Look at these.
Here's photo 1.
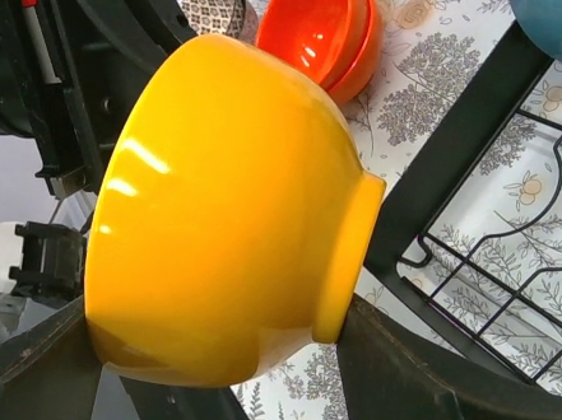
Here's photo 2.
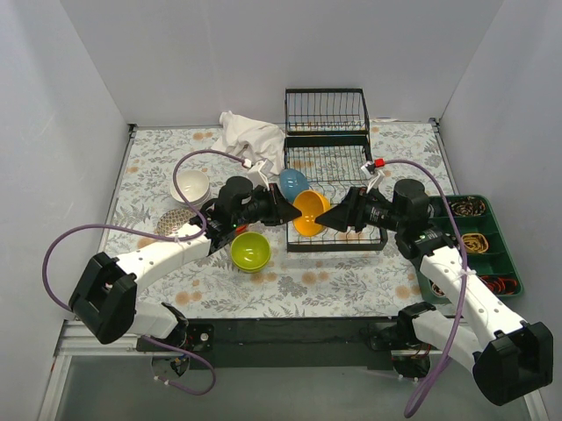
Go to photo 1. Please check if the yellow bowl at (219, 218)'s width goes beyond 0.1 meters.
No
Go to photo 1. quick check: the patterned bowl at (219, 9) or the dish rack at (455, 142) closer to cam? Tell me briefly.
The dish rack is nearer.
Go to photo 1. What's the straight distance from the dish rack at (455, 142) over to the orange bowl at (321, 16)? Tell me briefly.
Estimated: 0.184 meters.
